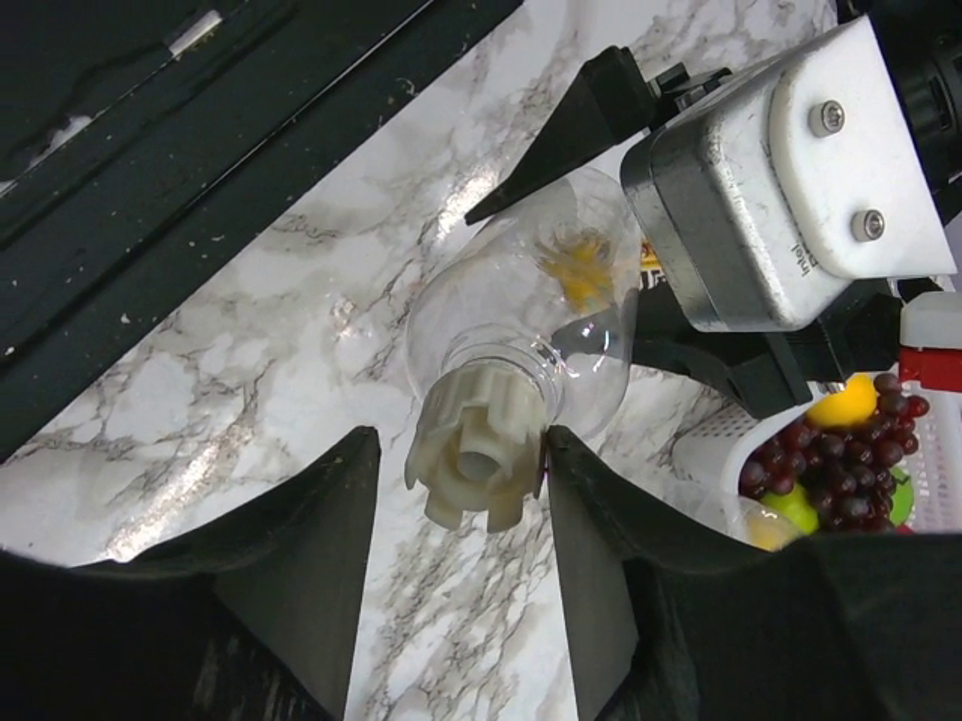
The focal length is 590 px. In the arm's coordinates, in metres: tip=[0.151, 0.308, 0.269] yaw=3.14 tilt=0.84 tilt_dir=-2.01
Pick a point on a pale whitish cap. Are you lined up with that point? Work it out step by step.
Pale whitish cap: at (475, 449)
Where the gripper would land if it went straight down: (460, 441)
Error right in the picture ≈ -0.005 m (measured in the arm's xy plane; from this camera angle, the point appears right of the landing spot)
Error up in the picture ≈ 0.004 m
Picture right, in the arm's axes = (cos(yaw), sin(yaw)) = (cos(3.14), sin(3.14)) = (-1.000, 0.002)
Picture up, in the arm's axes = (-sin(yaw), cos(yaw)) = (-0.002, -1.000)
Move = error right * picture right + error up * picture up = -0.005 * (-1.000, 0.002) + 0.004 * (-0.002, -1.000) = (0.005, -0.004) m
Target = tip + move = (0.151, 0.308) + (0.005, -0.004) = (0.156, 0.304) m
Length of the move = sqrt(0.005^2 + (-0.004)^2) = 0.006 m
Lined up (within 0.02 m)? 0.006 < 0.02, so yes
